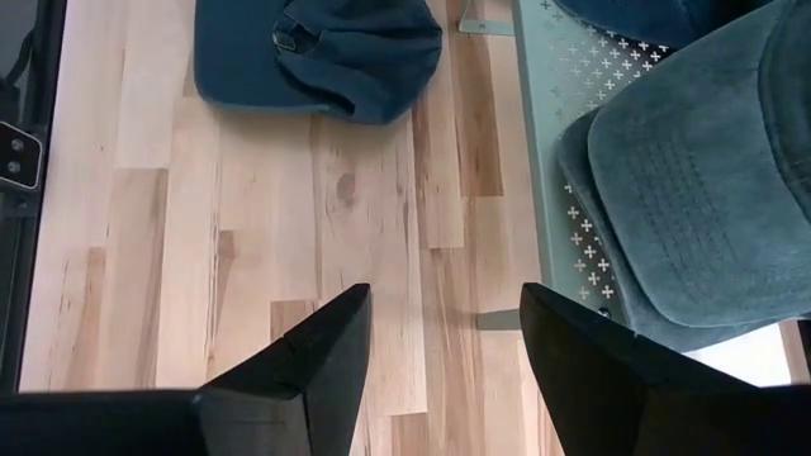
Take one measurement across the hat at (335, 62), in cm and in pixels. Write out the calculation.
Physical size ≈ 22.7 cm
Opposite edges: (194, 62), (437, 62)
Size in pixels = 437 - 194 = 243 px
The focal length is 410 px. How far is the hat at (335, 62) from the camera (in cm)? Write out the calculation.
Depth = focal length × physical size / size in pixels = 410 × 22.7 / 243 = 38.3 cm
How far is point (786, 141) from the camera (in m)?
0.175
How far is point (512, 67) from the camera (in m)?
0.440
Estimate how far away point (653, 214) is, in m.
0.196
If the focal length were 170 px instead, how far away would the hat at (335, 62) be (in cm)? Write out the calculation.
Depth = focal length × physical size / size in pixels = 170 × 22.7 / 243 = 15.9 cm
